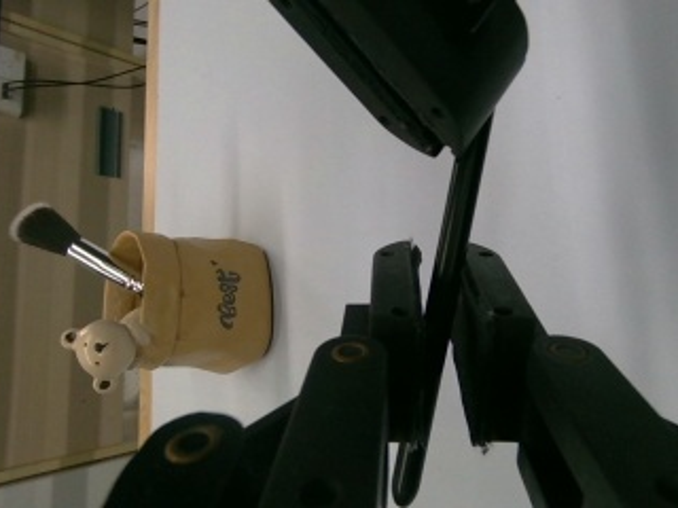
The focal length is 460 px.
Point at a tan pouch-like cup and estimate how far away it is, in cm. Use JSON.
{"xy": [202, 303], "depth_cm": 25.1}
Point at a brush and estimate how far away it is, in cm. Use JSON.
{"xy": [41, 227], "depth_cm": 25.6}
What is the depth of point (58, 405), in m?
1.221
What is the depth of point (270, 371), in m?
0.288
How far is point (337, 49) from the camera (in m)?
0.080
